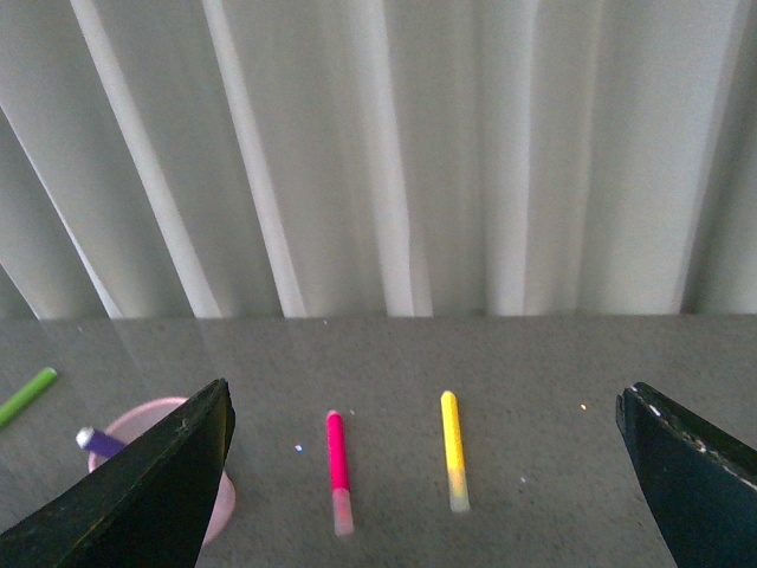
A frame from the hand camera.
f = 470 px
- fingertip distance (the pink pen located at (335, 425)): 40.4 cm.
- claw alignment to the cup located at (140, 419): 22.0 cm left and 23.7 cm down.
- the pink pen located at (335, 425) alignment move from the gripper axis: 5.4 cm left and 29.3 cm down.
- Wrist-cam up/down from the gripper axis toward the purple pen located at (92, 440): Down.
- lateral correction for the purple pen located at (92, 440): 21.8 cm left.
